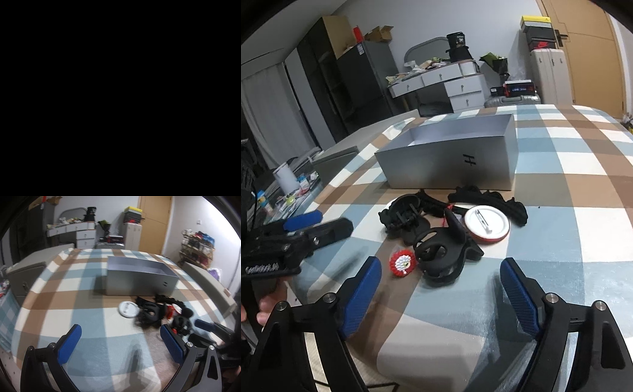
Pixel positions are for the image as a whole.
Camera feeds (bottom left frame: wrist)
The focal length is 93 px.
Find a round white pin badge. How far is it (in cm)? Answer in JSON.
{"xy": [128, 308], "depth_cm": 18.6}
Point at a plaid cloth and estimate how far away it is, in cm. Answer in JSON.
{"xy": [75, 292], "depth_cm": 20.7}
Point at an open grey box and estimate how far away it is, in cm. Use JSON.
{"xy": [140, 280], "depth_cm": 19.4}
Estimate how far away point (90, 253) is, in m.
0.451
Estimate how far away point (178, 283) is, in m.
0.311
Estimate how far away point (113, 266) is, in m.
0.262
